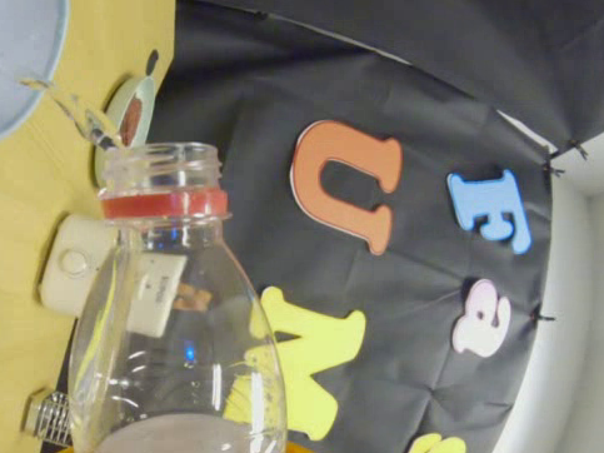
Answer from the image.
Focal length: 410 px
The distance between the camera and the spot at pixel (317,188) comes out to 93.1 centimetres.
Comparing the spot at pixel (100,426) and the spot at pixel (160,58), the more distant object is the spot at pixel (160,58).
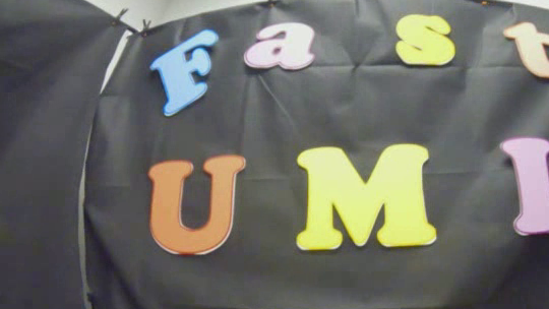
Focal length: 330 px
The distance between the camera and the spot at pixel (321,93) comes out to 95.3 centimetres.
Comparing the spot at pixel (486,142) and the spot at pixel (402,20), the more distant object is the spot at pixel (402,20).
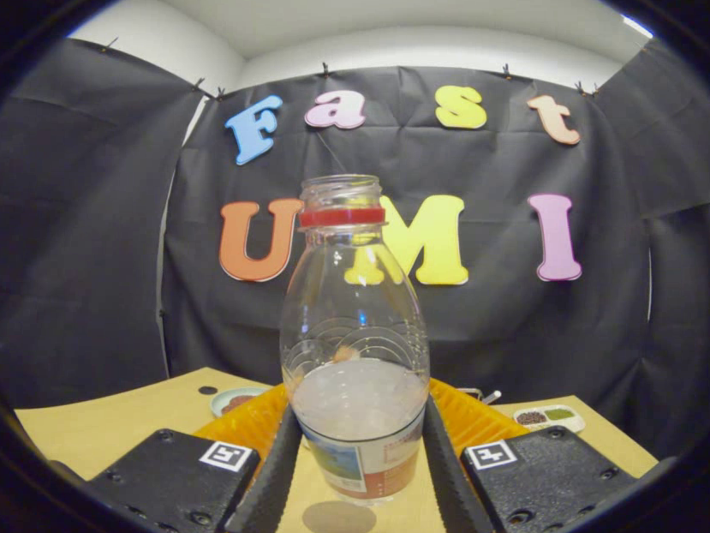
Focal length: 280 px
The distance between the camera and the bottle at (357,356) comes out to 9.2 centimetres.
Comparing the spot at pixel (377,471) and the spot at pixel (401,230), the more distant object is the spot at pixel (401,230).
